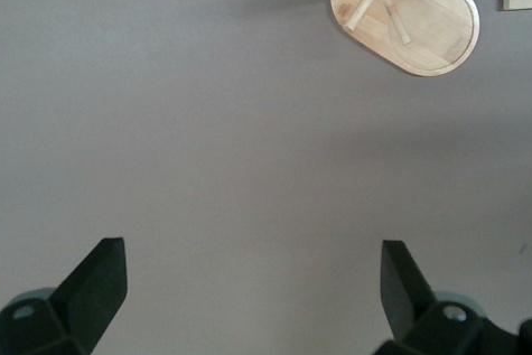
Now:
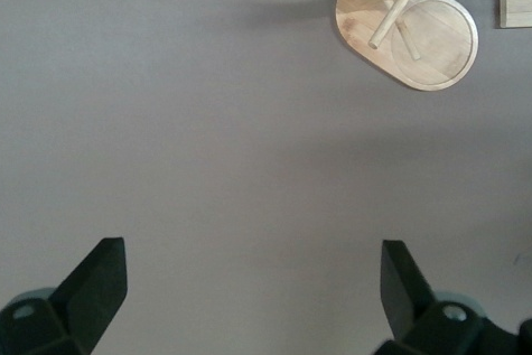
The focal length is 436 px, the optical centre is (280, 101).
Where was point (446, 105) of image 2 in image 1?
[447, 91]
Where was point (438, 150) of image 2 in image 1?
[439, 137]
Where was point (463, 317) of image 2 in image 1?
on the gripper
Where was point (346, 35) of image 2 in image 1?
[342, 20]
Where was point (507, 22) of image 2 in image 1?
[511, 4]
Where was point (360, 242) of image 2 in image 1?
[359, 229]
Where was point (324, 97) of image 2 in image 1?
[321, 84]
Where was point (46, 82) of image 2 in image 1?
[49, 72]
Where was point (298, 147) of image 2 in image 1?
[295, 134]
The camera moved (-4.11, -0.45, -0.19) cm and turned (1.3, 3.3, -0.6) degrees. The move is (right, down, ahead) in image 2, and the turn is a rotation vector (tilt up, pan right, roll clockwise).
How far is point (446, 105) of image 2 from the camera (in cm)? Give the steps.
Same point in image 1: (447, 91)
Lens distortion: small
With the camera's turn undone = (447, 91) rotated by (-1.3, -3.3, 0.6) degrees = (419, 103)
Disparity in x = 419 - 446 = -27 px
Pixels from centre = 419 - 280 = 139 px
Depth = (focal length * move right - pixels from centre * move ahead) / disparity = (436 * (-4.11) - 139 * (-0.19)) / (-27) = (-1791.96 - (-26.41)) / (-27) = -1765.55 / (-27) = 65.4 cm
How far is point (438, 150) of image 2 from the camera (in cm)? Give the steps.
Same point in image 1: (439, 137)
Lens distortion: small
With the camera's turn undone = (439, 137) rotated by (-1.3, -3.3, 0.6) degrees = (411, 148)
Disparity in x = 411 - 438 = -27 px
Pixels from centre = 411 - 280 = 131 px
Depth = (focal length * move right - pixels from centre * move ahead) / disparity = (436 * (-4.11) - 131 * (-0.19)) / (-27) = (-1791.96 - (-24.89)) / (-27) = -1767.07 / (-27) = 65.4 cm
